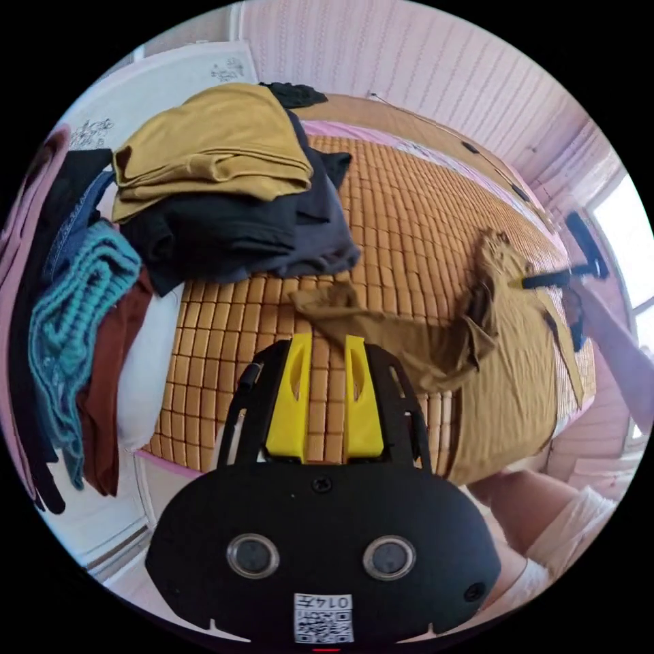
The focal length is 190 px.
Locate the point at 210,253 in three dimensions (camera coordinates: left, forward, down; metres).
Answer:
(0.114, 0.153, -0.076)

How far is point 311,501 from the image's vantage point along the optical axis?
0.135 feet

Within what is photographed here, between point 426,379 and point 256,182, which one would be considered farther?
point 426,379

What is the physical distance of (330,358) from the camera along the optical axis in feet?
0.775

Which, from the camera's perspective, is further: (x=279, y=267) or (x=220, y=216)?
(x=279, y=267)

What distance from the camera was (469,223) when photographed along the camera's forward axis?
0.338 m

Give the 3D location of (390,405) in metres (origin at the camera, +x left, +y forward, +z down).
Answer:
(-0.026, 0.075, 0.030)

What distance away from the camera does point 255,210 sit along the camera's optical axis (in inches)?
5.73

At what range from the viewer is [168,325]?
0.628ft

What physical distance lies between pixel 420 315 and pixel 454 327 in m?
0.064

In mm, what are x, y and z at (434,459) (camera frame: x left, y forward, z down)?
(-153, 221, 185)

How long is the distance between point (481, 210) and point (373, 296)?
1.566ft

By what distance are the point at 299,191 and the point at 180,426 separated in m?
0.327

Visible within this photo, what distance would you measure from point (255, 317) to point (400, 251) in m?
0.250

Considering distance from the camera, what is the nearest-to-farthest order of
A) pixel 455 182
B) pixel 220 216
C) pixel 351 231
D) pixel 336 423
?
pixel 220 216
pixel 336 423
pixel 351 231
pixel 455 182

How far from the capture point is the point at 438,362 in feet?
0.818

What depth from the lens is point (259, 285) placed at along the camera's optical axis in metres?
0.251

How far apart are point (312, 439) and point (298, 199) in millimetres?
290

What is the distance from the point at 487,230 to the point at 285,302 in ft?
1.706

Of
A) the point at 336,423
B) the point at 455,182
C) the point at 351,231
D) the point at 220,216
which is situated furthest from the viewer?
the point at 455,182

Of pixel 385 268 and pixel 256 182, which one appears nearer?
pixel 256 182

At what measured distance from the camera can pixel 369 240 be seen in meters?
0.285

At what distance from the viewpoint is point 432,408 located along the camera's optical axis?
0.234m
